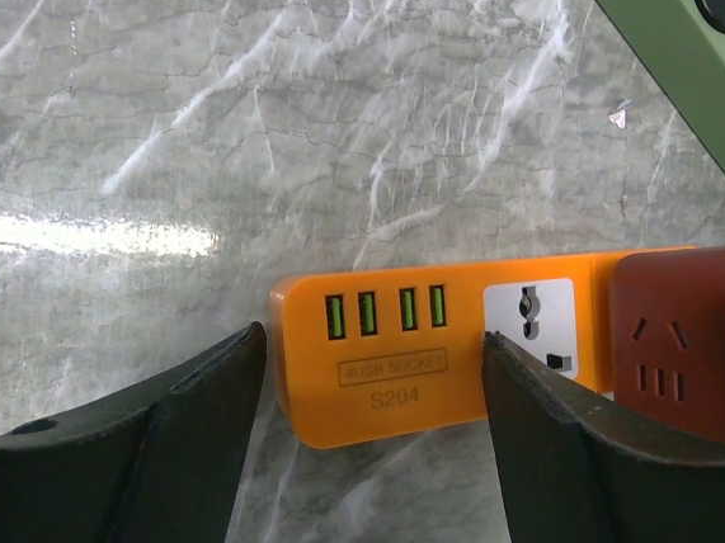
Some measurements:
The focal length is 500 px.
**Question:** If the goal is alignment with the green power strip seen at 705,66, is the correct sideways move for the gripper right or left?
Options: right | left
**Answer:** right

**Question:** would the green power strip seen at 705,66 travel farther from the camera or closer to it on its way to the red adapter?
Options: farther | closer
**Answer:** closer

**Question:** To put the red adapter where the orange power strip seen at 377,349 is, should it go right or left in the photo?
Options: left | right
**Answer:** left

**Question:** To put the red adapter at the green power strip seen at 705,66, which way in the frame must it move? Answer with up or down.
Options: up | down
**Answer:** up

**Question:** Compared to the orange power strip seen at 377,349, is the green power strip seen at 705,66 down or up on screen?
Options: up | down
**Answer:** up

